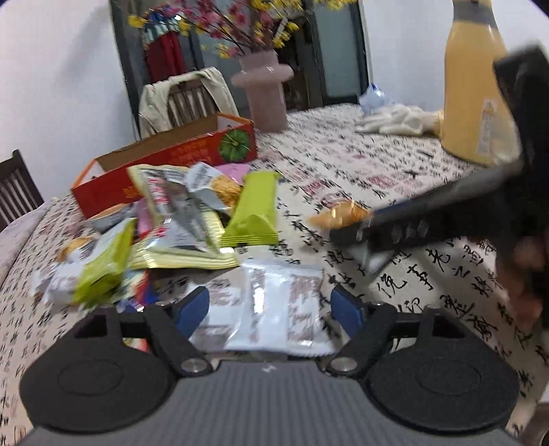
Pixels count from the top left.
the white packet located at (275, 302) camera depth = 0.16 metres
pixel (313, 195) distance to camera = 0.30 metres
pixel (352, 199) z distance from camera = 0.28 metres
